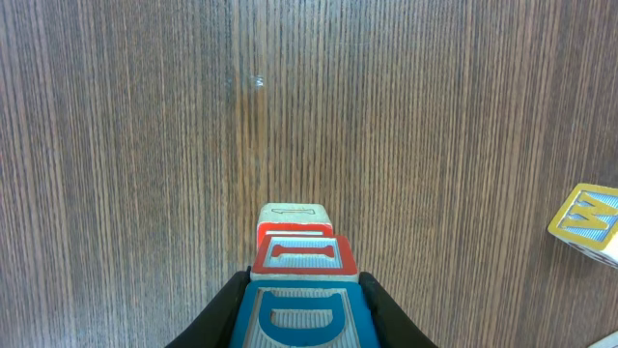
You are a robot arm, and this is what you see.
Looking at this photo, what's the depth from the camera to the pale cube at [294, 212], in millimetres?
138

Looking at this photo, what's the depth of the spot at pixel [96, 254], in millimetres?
148

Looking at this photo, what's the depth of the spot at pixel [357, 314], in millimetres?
71

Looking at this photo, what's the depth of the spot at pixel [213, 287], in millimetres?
156

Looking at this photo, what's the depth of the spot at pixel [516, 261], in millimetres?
166

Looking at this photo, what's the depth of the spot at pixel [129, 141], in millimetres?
141

